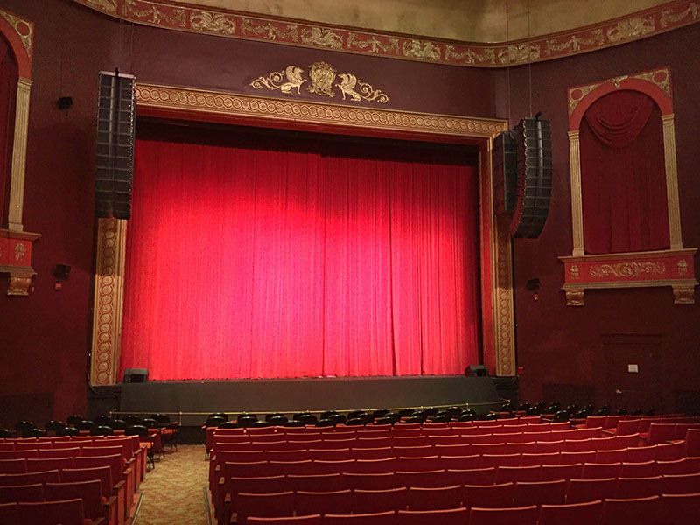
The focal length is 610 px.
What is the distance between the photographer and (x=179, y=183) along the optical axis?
13289mm

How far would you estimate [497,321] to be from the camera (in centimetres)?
1316

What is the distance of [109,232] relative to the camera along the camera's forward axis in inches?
443

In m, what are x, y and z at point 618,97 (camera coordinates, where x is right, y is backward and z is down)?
(5.46, -12.52, -3.36)

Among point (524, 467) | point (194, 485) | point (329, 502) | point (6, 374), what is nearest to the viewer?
point (329, 502)

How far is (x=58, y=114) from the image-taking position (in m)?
10.7

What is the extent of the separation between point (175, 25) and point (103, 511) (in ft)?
32.7

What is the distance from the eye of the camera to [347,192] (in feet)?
47.6

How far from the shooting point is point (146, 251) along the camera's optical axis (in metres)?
12.9

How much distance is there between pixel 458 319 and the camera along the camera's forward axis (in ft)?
47.5

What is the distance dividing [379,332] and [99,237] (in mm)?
6372

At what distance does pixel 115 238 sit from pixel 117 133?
219 cm

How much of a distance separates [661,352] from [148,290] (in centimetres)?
1017

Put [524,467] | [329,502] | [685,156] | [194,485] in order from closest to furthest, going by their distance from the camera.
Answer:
[329,502], [524,467], [194,485], [685,156]

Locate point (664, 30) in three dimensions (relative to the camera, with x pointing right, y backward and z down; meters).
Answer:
(6.10, -11.92, -4.51)

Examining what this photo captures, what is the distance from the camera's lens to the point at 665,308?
11539 mm

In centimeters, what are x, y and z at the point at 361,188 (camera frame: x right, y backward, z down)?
(28, -1459, -176)

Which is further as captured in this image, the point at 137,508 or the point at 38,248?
the point at 38,248

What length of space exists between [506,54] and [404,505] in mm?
11911

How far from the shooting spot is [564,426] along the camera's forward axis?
7320 millimetres

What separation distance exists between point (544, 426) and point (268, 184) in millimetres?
8746

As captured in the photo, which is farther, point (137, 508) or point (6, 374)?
point (6, 374)

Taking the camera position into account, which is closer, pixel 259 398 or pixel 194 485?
pixel 194 485
